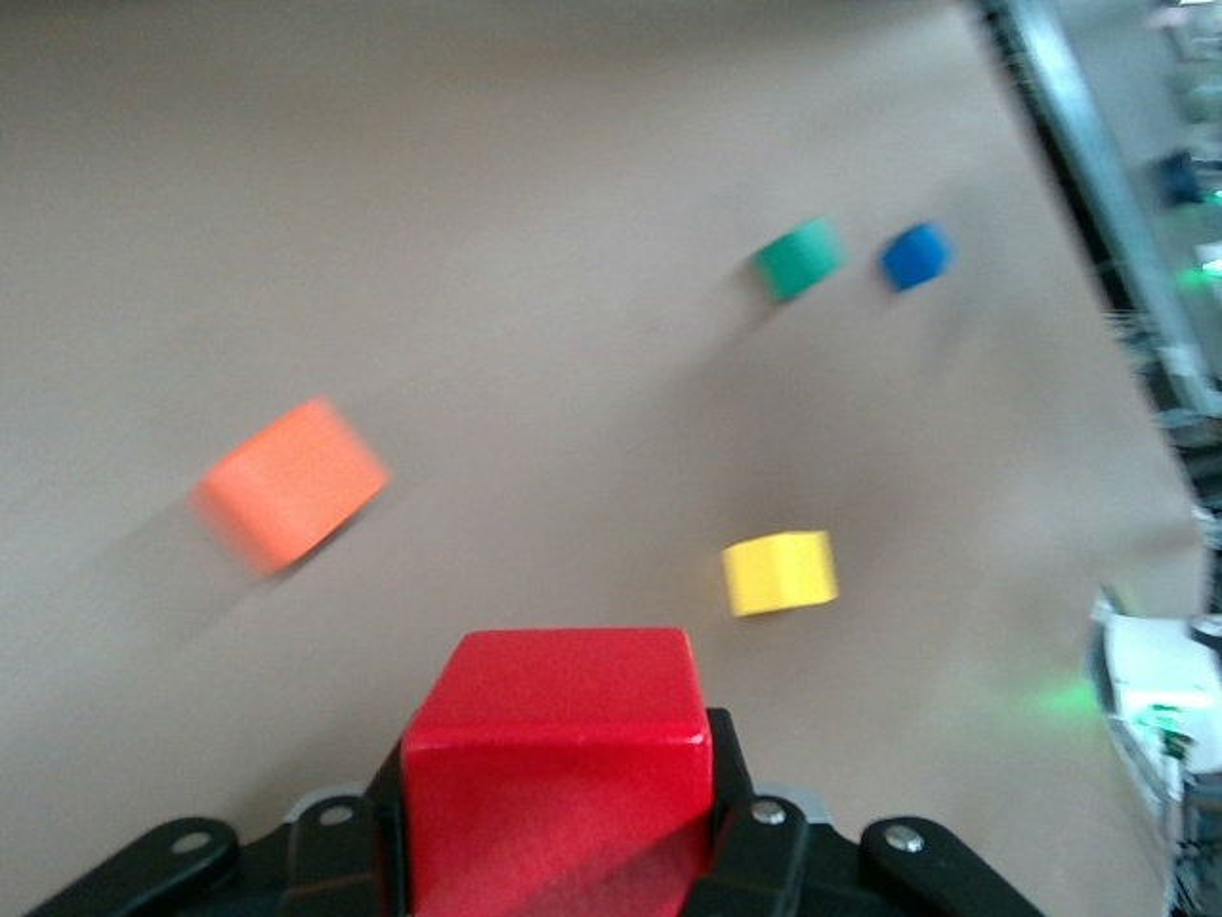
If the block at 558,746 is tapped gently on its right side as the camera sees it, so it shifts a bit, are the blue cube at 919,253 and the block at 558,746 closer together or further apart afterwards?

Further apart

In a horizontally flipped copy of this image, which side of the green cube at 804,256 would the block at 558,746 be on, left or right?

Right

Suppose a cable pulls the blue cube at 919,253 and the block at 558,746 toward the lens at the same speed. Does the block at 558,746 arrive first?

Yes

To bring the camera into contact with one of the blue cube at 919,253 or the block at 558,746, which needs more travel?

The blue cube

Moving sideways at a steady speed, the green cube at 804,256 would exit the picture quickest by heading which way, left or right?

Right

